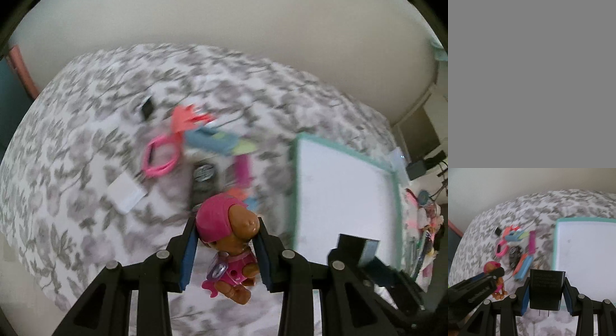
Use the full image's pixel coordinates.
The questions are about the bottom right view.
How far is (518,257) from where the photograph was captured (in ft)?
0.853

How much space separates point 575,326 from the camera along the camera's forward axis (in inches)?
5.17

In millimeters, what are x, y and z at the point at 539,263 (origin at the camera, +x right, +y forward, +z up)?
(19, 240, -32)

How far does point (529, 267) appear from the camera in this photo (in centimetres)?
23.8

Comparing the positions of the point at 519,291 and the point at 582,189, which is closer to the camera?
the point at 519,291

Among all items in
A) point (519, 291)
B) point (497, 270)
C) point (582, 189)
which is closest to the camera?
point (519, 291)

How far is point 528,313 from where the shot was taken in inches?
7.43

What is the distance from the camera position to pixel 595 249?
0.189 meters

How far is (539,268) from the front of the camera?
0.233m

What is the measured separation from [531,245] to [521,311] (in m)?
0.215

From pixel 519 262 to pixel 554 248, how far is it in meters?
0.102

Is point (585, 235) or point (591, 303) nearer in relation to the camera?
point (591, 303)

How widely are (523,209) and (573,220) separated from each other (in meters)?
0.248

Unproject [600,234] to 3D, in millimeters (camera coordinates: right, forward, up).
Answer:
(194, 199, 55)

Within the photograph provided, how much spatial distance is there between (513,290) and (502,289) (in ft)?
0.263

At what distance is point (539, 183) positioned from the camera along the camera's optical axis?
40.4cm

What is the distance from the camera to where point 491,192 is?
518mm

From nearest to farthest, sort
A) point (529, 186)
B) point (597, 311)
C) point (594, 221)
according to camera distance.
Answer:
point (597, 311) < point (594, 221) < point (529, 186)

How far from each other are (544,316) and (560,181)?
58.0 cm

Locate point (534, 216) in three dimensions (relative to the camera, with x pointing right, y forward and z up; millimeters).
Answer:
(6, 335, 139)

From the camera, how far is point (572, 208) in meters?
0.275

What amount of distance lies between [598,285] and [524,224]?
0.313 meters

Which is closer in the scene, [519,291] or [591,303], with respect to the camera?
[591,303]
